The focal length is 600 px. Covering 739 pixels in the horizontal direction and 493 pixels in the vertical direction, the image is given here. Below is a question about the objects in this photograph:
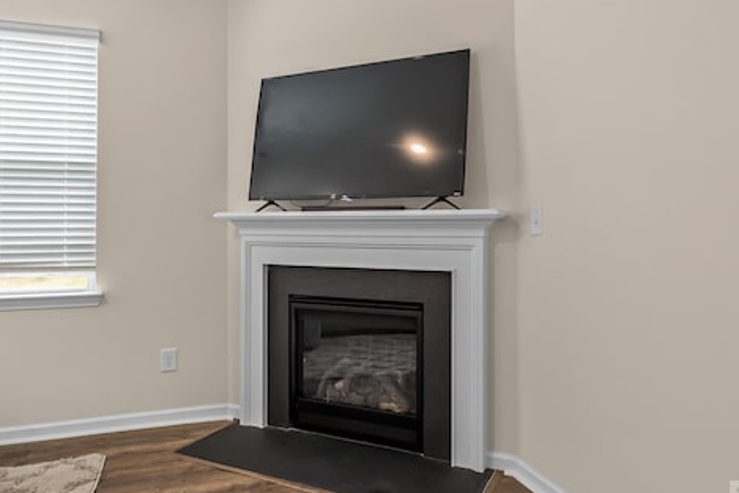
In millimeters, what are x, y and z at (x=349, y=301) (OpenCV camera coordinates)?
(-103, 284, 3086)

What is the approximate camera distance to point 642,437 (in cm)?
191

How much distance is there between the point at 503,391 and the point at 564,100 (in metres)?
1.31

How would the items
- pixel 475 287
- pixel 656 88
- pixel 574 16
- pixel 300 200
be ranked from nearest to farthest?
pixel 656 88, pixel 574 16, pixel 475 287, pixel 300 200

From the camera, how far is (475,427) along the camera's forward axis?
2699 millimetres

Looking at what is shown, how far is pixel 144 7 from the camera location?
3.36m

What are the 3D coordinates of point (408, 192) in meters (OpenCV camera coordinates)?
(0.19, -0.25, 2.79)

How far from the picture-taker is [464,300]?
8.95 ft

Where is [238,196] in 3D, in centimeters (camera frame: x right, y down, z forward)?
(-76, -29, 349)

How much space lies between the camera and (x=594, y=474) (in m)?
2.15

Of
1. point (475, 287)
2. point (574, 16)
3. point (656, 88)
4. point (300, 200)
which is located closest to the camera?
point (656, 88)

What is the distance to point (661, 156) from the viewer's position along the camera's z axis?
1.81 meters

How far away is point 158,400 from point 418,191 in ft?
6.36

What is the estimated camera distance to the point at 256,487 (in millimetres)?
2584

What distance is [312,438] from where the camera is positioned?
3.10 meters

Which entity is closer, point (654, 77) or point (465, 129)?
point (654, 77)

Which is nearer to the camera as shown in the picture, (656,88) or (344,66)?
(656,88)

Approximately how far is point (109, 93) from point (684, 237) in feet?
9.71

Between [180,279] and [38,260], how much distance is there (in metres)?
0.72

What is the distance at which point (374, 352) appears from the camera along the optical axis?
10.2ft

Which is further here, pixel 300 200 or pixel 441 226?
pixel 300 200

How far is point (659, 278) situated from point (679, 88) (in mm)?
573

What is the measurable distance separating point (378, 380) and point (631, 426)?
4.59ft
